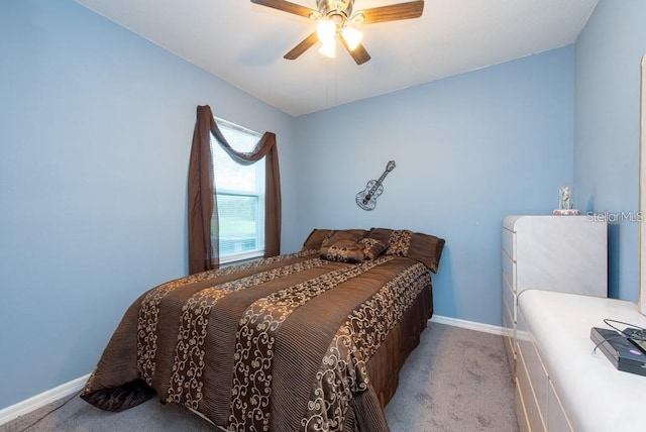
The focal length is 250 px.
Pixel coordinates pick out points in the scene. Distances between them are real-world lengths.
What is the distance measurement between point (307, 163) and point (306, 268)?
201 centimetres

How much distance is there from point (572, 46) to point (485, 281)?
2144 millimetres

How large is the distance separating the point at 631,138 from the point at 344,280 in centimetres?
170

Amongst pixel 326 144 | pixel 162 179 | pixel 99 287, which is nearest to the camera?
pixel 99 287

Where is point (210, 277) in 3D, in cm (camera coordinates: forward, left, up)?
(172, 76, -41)

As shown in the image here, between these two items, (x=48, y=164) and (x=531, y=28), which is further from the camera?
(x=531, y=28)

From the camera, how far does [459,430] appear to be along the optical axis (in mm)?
1359

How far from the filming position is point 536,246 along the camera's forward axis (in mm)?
1604

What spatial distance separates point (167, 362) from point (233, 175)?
6.53 feet

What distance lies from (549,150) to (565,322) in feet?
6.51

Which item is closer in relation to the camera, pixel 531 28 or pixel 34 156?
pixel 34 156

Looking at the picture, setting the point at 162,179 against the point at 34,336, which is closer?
the point at 34,336

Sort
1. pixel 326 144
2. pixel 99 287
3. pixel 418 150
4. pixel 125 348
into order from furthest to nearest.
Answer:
pixel 326 144 → pixel 418 150 → pixel 99 287 → pixel 125 348

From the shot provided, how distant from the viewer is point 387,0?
5.61ft

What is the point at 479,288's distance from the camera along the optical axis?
252cm

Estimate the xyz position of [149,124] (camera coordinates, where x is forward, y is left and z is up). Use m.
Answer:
(2.10, 1.43, 0.75)

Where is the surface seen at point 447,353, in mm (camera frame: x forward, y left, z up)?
(2100, -1029, -1137)

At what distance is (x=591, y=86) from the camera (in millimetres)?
1778

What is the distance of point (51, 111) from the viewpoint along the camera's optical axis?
5.32 ft

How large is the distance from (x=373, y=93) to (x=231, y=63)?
1593mm

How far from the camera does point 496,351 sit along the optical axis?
2.11 m

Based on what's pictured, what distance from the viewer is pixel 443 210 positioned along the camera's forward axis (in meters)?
2.69

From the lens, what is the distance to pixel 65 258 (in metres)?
1.67
